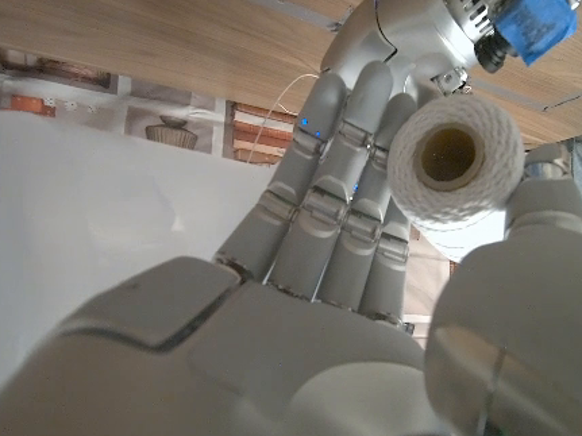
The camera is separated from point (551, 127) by 0.57 metres.
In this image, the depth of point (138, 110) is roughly 0.58 metres.
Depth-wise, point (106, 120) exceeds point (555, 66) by 0.18 metres.
